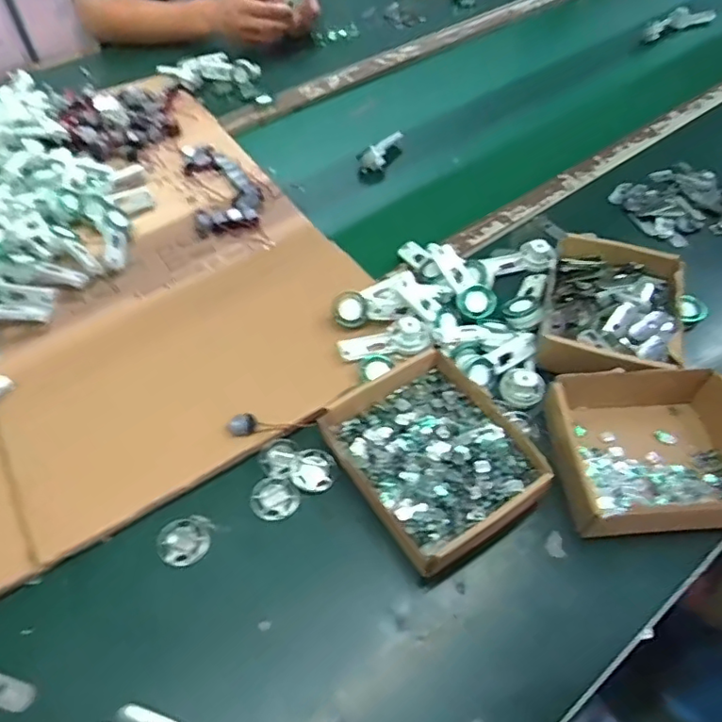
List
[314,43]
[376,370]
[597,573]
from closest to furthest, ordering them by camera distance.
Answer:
1. [597,573]
2. [376,370]
3. [314,43]

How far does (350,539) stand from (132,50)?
1.059 meters

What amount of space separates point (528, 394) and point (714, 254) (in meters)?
0.356

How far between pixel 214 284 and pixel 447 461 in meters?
0.360

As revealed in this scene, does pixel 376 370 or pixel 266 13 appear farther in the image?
pixel 266 13

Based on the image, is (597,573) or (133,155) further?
(133,155)

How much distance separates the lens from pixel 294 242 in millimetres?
707

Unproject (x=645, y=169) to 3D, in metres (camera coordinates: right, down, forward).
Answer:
(0.397, -0.268, 0.790)

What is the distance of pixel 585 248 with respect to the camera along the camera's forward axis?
65.8cm

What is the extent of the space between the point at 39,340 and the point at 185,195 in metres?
0.280

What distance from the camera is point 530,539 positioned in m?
0.493

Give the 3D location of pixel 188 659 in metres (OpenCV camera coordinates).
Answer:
(-0.137, 0.236, 0.448)

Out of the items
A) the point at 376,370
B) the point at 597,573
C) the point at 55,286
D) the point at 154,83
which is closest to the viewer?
the point at 597,573

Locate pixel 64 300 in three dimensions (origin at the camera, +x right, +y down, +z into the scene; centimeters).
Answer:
(-34.6, -7.1, 66.0)

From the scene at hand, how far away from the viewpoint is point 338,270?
0.682m

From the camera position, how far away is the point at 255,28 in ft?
3.303

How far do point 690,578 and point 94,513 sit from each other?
0.529 meters

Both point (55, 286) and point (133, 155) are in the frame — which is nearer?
point (55, 286)

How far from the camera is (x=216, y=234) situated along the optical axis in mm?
733

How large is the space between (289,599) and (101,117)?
2.410ft

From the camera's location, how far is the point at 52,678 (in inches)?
17.12

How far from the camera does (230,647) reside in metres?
0.452

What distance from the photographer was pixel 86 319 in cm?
65.2
